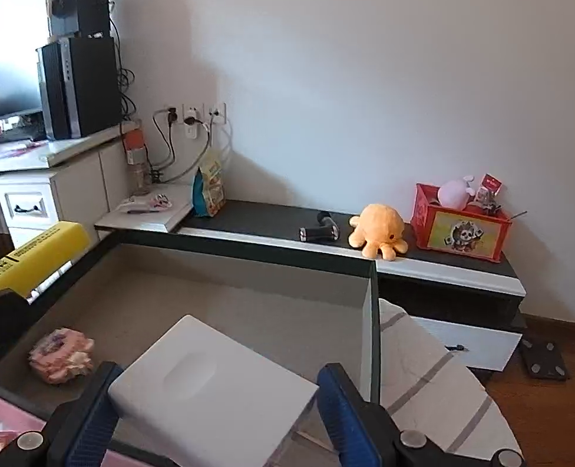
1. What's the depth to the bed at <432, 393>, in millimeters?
262mm
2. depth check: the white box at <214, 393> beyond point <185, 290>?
no
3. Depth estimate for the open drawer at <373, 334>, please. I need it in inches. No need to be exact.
10in
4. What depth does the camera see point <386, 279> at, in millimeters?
1093mm
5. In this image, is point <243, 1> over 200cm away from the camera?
no
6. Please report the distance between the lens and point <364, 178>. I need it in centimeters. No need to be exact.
131cm
